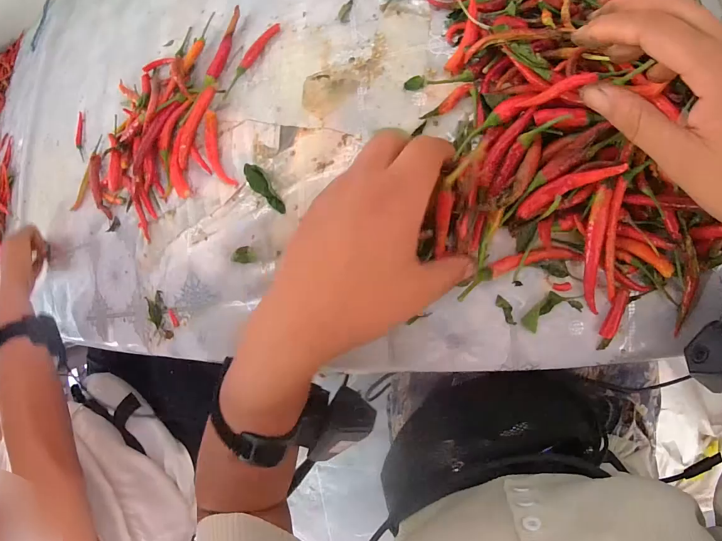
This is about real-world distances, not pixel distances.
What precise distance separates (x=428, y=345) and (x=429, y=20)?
241mm

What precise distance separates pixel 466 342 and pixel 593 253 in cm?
10.1

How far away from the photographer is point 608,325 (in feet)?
0.69

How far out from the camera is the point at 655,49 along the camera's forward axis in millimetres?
100

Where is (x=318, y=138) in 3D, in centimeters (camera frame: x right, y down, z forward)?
(-3.3, -9.7, 27.3)

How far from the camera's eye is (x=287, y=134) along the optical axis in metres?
0.28

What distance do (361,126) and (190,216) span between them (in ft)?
0.55

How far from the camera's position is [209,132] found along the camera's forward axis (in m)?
0.30

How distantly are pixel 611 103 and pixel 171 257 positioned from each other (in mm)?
345

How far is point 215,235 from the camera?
0.30 meters

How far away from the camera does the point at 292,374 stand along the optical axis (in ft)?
0.60

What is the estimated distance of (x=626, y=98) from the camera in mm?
126

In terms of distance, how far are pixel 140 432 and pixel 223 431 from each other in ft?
1.42

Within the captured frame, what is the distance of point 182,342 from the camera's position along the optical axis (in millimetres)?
320

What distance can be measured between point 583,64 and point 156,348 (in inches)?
16.75

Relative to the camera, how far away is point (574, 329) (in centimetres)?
22.2

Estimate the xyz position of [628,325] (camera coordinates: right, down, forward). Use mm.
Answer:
(177, 38, 211)

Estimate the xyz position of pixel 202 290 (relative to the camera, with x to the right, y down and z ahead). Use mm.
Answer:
(-135, 17, 309)
